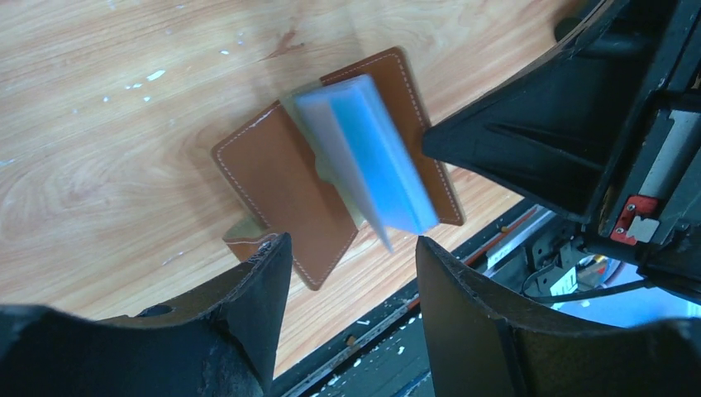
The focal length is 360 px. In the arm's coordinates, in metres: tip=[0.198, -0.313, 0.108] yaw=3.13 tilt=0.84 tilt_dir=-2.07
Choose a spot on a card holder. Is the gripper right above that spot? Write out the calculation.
Card holder: pixel (264, 155)
Going straight down, the gripper lands at: (298, 213)
Gap right in the image ≈ -0.018 m
Gap up in the image ≈ 0.034 m
Image right, in the arm's axes = (cos(yaw), sin(yaw)) = (cos(3.13), sin(3.13)) = (-1.000, 0.012)
Image up, in the arm's axes = (-sin(yaw), cos(yaw)) = (-0.012, -1.000)
Move = gap right × image right + gap up × image up = -0.018 × (-1.000, 0.012) + 0.034 × (-0.012, -1.000) = (0.018, -0.034) m
New position = tip + move = (0.198, -0.313) + (0.018, -0.034) = (0.216, -0.347) m
Distance to move = √(0.018² + (-0.034)²) = 0.038 m
Lined up (within 0.02 m)? 0.038 ≥ 0.02, so no
